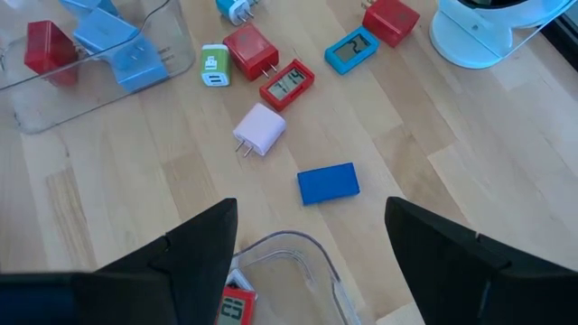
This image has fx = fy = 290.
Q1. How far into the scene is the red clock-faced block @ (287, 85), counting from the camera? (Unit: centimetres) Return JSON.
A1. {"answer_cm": 35.7}

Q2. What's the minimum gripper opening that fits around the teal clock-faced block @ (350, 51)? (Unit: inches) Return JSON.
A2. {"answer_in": 1.5}

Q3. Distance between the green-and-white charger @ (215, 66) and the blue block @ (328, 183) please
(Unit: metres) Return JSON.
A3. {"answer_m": 0.188}

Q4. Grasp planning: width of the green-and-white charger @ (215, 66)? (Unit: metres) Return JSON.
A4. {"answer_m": 0.031}

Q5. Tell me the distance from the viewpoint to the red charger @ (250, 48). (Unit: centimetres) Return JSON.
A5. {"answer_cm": 35.7}

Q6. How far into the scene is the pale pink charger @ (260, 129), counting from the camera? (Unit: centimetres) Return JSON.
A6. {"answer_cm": 32.4}

